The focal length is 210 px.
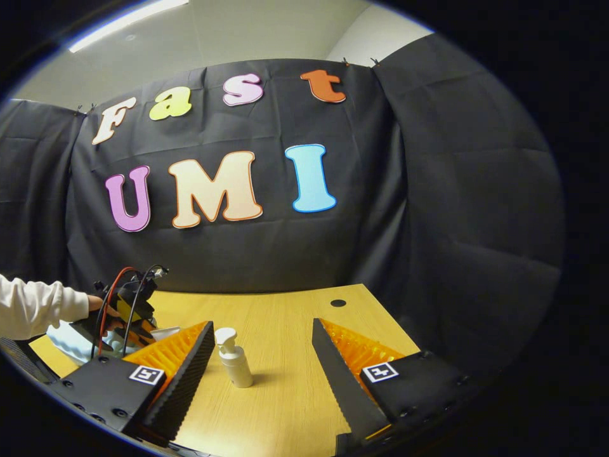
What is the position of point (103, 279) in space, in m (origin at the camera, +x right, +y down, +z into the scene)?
(-1.092, 0.323, 0.674)

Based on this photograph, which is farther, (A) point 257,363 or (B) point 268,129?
(B) point 268,129

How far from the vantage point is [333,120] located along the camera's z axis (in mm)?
849

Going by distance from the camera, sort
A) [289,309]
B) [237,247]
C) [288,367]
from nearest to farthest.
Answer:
1. [288,367]
2. [289,309]
3. [237,247]

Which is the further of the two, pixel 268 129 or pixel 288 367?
pixel 268 129

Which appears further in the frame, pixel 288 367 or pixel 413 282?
pixel 413 282

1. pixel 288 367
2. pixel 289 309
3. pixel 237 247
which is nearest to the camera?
pixel 288 367

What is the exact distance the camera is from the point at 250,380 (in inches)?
11.77

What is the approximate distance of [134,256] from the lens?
2.326ft

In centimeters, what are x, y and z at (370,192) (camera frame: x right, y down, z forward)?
(29.3, -17.4, 84.6)

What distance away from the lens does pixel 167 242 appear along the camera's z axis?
0.733 m

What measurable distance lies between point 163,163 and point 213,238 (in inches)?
18.98

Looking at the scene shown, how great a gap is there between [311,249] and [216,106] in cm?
92.3

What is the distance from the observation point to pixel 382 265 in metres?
0.864

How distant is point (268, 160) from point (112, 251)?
3.082 ft

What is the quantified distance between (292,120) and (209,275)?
0.885 m

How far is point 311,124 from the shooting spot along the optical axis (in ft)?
2.755

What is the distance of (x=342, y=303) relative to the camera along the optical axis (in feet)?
2.282

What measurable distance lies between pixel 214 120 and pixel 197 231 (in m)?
0.618

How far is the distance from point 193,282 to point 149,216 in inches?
15.47

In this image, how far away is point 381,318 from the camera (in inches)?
22.15

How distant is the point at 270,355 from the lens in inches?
16.71

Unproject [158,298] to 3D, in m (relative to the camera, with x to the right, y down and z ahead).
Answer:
(-0.646, 0.366, 0.696)
